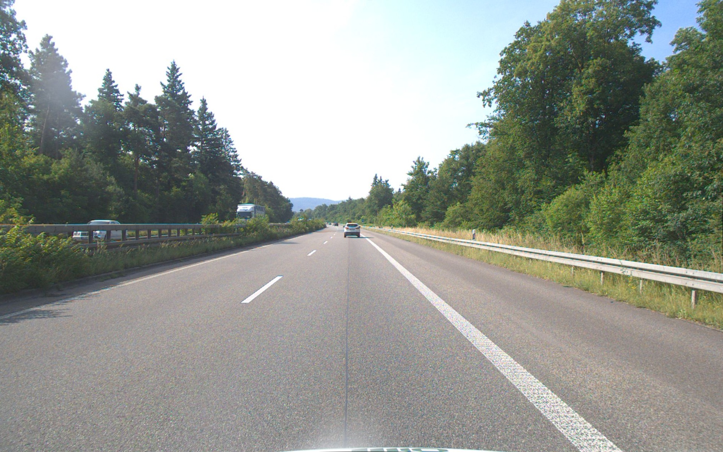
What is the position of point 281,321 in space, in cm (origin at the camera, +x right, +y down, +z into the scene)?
(-132, 145, 932)

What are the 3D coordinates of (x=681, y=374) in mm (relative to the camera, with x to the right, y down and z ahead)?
(3228, 1492, 6243)

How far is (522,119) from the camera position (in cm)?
6155

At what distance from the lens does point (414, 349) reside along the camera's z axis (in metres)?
7.48

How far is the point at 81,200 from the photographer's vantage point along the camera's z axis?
228 feet

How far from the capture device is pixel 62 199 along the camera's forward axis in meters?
68.3

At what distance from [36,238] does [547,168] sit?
53282mm

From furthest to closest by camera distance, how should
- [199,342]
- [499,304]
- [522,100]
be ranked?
[522,100]
[499,304]
[199,342]

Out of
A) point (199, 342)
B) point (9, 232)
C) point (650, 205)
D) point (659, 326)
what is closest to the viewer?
point (199, 342)

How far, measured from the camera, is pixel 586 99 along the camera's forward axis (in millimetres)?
57854

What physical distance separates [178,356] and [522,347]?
4.16 metres

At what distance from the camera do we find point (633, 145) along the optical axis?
47.2m

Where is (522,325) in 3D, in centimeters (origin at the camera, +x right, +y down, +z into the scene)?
(236, 149, 924)

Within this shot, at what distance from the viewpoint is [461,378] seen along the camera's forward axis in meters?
5.94

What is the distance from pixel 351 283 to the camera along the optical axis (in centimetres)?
1531

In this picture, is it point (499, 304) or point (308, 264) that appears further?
point (308, 264)

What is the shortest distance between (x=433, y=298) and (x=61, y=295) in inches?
304

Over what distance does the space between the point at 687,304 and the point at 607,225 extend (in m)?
29.8

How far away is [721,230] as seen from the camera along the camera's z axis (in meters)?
14.1

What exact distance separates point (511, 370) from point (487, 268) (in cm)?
1480

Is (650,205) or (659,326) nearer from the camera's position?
(659,326)

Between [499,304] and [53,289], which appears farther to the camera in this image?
[53,289]

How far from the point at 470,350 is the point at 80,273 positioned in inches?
442
